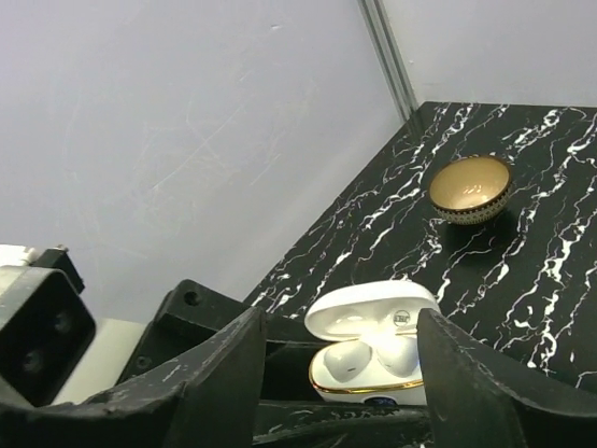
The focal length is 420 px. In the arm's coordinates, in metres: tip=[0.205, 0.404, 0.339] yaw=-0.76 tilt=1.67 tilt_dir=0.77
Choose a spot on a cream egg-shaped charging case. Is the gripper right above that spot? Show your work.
Cream egg-shaped charging case: at (371, 366)
Spot straight below the gripper: (356, 342)
Offset right in the image ≈ 0.005 m
Offset up in the image ≈ -0.011 m
Image right, in the arm's axes = (cos(yaw), sin(yaw)) = (cos(-0.76), sin(-0.76)) = (0.725, -0.689)
Image up, in the arm's axes = (-sin(yaw), cos(yaw)) = (0.689, 0.725)
Move = offset right × image right + offset up × image up = 0.005 × (0.725, -0.689) + (-0.011) × (0.689, 0.725) = (-0.004, -0.011) m
Target = tip + move = (0.205, 0.404) + (-0.004, -0.011) = (0.201, 0.393) m
Length of the move = √((-0.004)² + (-0.011)²) = 0.012 m
Lined up (within 0.02 m)? 0.012 < 0.02, so yes
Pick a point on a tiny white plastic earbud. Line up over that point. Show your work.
Tiny white plastic earbud: at (346, 358)
Spot straight below the gripper: (356, 342)
Offset right in the image ≈ -0.004 m
Offset up in the image ≈ -0.006 m
Image right, in the arm's axes = (cos(yaw), sin(yaw)) = (cos(-0.76), sin(-0.76)) = (0.725, -0.689)
Image up, in the arm's axes = (-sin(yaw), cos(yaw)) = (0.689, 0.725)
Move = offset right × image right + offset up × image up = -0.004 × (0.725, -0.689) + (-0.006) × (0.689, 0.725) = (-0.007, -0.002) m
Target = tip + move = (0.205, 0.404) + (-0.007, -0.002) = (0.198, 0.402) m
Length of the move = √((-0.007)² + (-0.002)²) = 0.007 m
Lined up already (within 0.02 m)? 0.007 < 0.02, so yes
